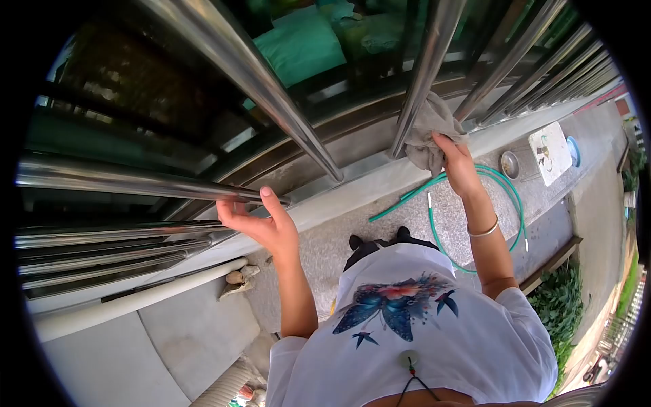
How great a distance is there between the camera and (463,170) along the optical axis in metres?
0.263

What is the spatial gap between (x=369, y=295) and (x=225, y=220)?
244 mm

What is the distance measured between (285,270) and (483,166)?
1620 millimetres

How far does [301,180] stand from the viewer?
46.3 cm

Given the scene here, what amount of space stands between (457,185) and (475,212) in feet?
0.175

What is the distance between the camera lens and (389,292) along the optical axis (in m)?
0.315

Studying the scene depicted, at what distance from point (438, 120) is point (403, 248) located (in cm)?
30.3

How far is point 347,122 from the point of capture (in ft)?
1.386

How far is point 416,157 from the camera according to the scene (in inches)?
13.52

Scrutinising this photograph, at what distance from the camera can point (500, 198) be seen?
50.35 inches

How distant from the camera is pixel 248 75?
81mm

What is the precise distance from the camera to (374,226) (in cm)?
144.6

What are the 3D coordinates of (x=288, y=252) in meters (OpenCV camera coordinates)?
(-0.068, 0.053, 0.302)

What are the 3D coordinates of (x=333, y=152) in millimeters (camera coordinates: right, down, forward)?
(-2, -142, 447)

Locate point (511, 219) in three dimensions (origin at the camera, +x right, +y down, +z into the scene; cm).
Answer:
(146.8, 2.8, 126.2)

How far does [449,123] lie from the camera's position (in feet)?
0.799
